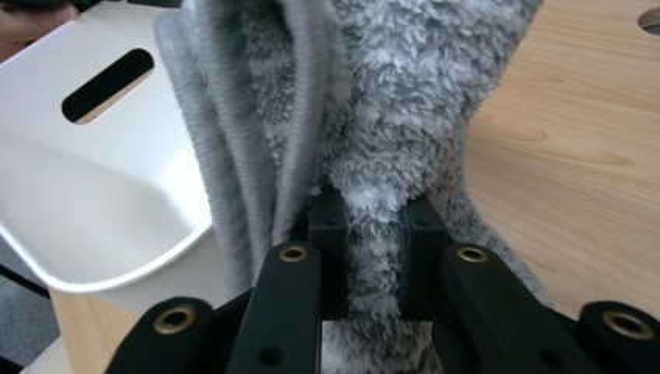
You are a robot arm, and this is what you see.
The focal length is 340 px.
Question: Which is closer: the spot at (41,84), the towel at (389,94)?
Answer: the towel at (389,94)

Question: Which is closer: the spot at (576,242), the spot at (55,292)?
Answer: the spot at (576,242)

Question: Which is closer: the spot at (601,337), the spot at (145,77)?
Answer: the spot at (601,337)

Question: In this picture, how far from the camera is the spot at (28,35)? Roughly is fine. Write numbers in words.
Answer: twenty-five centimetres

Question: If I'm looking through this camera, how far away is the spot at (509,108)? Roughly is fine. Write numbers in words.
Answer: twenty-seven centimetres

